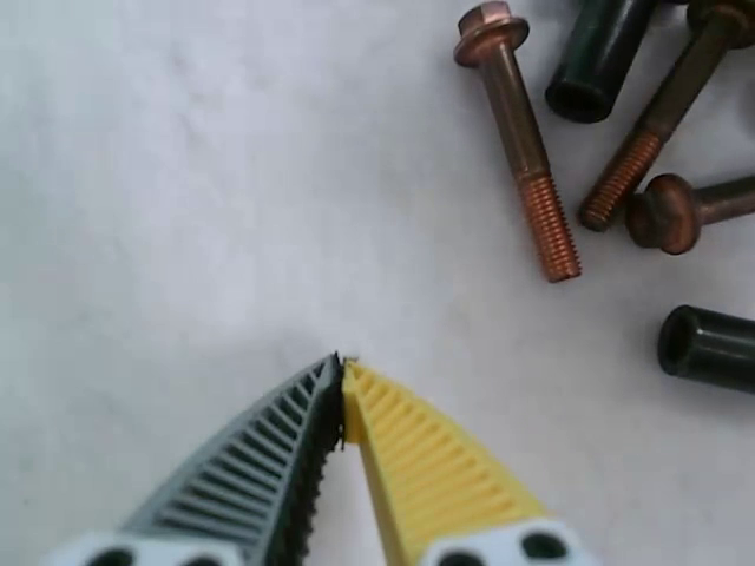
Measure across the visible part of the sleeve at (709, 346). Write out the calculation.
Actual size ~ 1.7 cm
Opposite edges: (702, 381), (718, 312)
Size in pixels = sqrt((718 - 702)**2 + (381 - 312)**2) = 71 px
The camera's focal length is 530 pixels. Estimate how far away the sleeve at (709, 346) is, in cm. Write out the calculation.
Depth = focal length * actual size / size in pixels = 530 * 1.7 / 71 = 12.7 cm
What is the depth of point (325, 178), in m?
0.15
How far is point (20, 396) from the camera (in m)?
0.15
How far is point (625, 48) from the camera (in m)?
0.14
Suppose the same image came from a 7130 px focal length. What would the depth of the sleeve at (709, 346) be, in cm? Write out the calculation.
Depth = focal length * actual size / size in pixels = 7130 * 1.7 / 71 = 170.7 cm
